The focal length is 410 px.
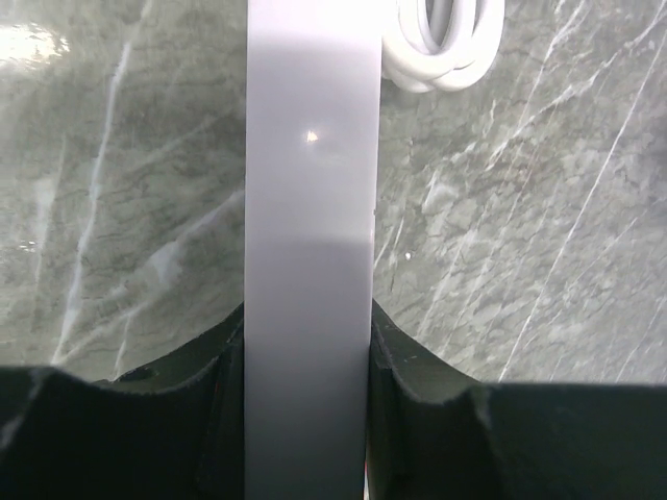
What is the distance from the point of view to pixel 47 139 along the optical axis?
0.407 ft

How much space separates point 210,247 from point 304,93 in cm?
8.9

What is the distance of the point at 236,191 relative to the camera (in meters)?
0.16

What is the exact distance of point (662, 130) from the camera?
314 mm

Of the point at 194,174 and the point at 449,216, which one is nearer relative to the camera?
the point at 194,174

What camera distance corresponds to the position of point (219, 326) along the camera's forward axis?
107 mm

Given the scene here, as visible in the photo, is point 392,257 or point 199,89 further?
point 392,257

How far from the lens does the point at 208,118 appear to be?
146 millimetres

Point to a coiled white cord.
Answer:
(444, 42)

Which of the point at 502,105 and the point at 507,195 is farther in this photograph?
the point at 507,195

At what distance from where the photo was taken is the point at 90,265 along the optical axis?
0.462 feet

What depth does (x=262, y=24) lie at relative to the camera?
88mm

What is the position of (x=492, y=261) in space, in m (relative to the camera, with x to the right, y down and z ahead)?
(0.100, 0.006, 0.255)

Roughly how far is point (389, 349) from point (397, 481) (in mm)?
29

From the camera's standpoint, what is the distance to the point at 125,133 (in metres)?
0.13

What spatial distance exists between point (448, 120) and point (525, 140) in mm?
65

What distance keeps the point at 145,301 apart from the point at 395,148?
0.415 ft

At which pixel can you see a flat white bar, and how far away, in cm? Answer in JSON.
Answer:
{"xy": [311, 197], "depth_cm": 9.3}

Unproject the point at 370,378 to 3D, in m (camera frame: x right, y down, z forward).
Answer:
(0.009, 0.031, 0.100)
